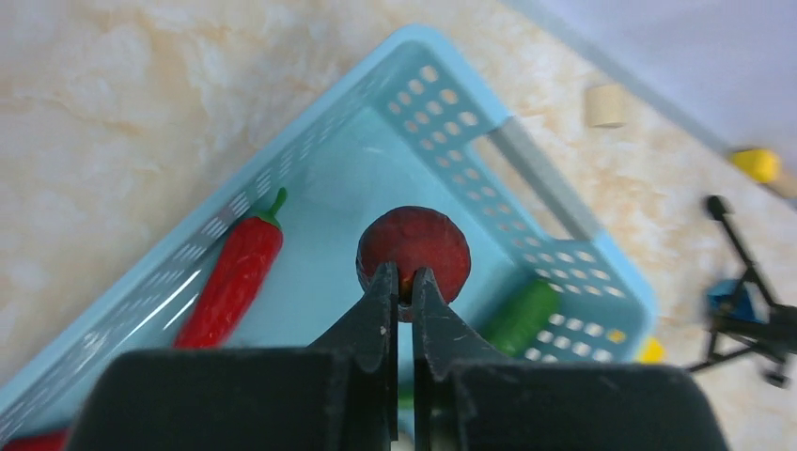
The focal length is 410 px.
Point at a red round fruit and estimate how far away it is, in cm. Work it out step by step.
Location: (414, 237)
Opposite edges: (372, 223), (456, 296)
Apparent size = sqrt((456 - 372)^2 + (296 - 223)^2) = 111 px
Physical size ≈ 4.6 cm
Distance from the camera = focal length * physical size / apparent size = 410 * 4.6 / 111 = 17.0 cm
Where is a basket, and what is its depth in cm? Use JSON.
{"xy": [374, 154], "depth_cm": 25.9}
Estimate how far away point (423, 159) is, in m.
0.257
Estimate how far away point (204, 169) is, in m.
0.227
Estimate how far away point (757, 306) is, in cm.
33.4
